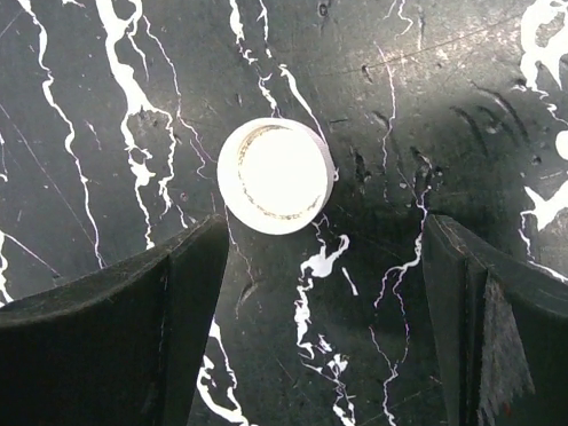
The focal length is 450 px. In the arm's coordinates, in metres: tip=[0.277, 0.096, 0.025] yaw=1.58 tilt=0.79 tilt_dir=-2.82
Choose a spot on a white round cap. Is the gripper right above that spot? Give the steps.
White round cap: pixel (275, 165)
Spot straight below the gripper: (336, 214)
Gap right in the image ≈ -0.023 m
Gap up in the image ≈ 0.017 m
Image right, in the arm's axes = (cos(yaw), sin(yaw)) = (cos(1.58), sin(1.58)) = (-0.009, 1.000)
Image up, in the arm's axes = (-sin(yaw), cos(yaw)) = (-1.000, -0.009)
Move = gap right × image right + gap up × image up = -0.023 × (-0.009, 1.000) + 0.017 × (-1.000, -0.009) = (-0.017, -0.023) m
Goal = tip + move = (0.277, 0.096) + (-0.017, -0.023) = (0.260, 0.073) m
Length of the move = √((-0.017)² + (-0.023)²) = 0.029 m
Lined up (within 0.02 m)? 0.029 ≥ 0.02, so no
